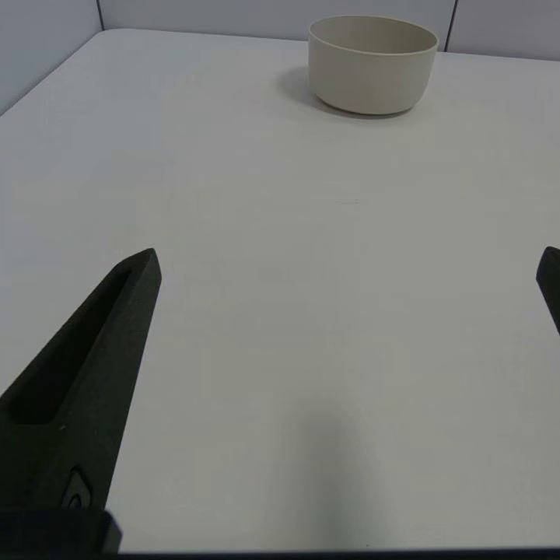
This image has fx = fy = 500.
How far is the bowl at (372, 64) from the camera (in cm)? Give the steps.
Real size ≈ 10.2 cm
Edges: (308, 62), (430, 68)
Size in pixels = √((430 - 308)² + (68 - 62)²) = 122 px
Depth = focal length · real size / size in pixels = 500 · 10.2 / 122 = 41.8 cm
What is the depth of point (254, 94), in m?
0.456
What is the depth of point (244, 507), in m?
0.178
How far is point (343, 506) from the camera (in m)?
0.180
